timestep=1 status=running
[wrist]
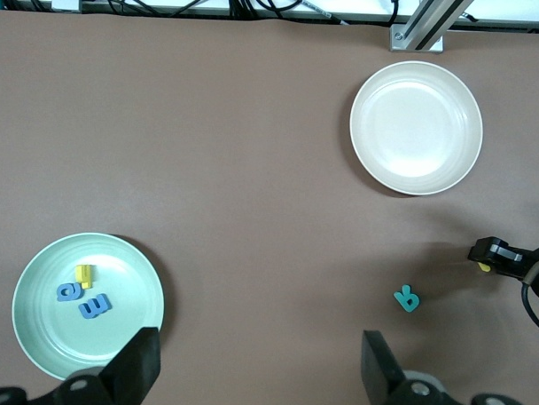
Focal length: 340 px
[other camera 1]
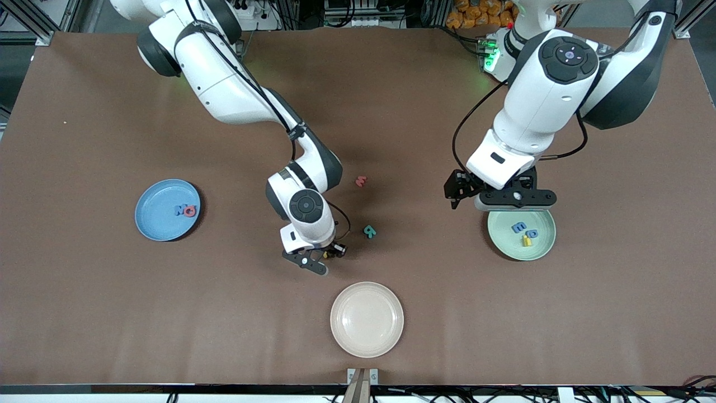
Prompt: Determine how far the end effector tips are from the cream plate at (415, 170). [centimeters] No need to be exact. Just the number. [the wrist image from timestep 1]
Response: 43

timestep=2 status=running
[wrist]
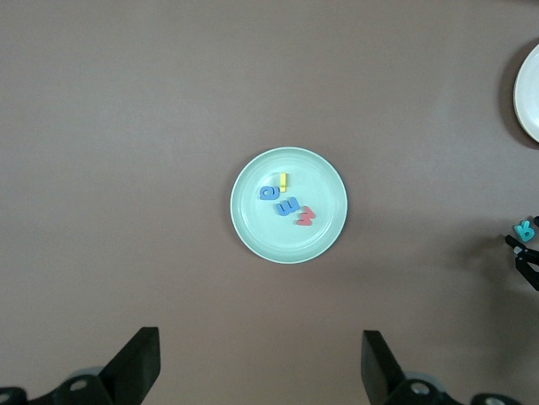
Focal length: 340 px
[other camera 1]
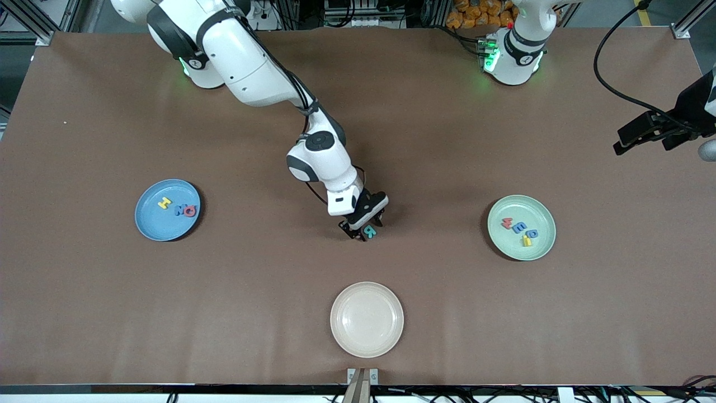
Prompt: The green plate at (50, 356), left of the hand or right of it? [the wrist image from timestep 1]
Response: left

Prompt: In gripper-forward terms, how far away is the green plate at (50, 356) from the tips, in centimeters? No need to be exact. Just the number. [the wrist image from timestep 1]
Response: 28

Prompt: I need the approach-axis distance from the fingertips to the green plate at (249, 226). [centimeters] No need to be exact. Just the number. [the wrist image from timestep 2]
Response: 44

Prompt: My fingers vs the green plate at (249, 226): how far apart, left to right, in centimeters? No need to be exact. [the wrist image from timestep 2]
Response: left by 5

